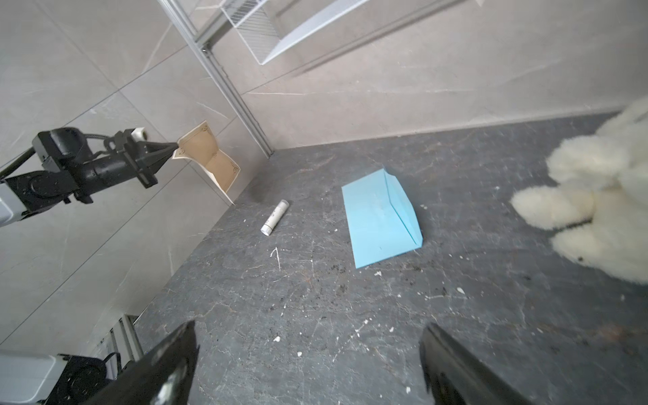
Operator: From the camera's point of view, is the spot at (544, 51) or the spot at (108, 203) farther away?
Robot: the spot at (108, 203)
Operator: From this vantage point, how far off is the spot at (412, 128)? (Unit: mm) No need to be exact.
Robot: 580 mm
Operator: Need depth of the spot at (73, 359) from the camera. (Unit: mm) No need to be exact.
Robot: 369 mm
Operator: The spot at (233, 244) to the spot at (544, 51), how far? (Unit: mm) No need to be exact.
Robot: 737 mm
Operator: Tell me the distance from the viewpoint to the spot at (460, 70). (Unit: mm) No need to be exact.
Robot: 443 mm
Operator: What's the distance from my viewpoint to the spot at (234, 319)? (Unit: mm) No need to be exact.
Robot: 457 mm
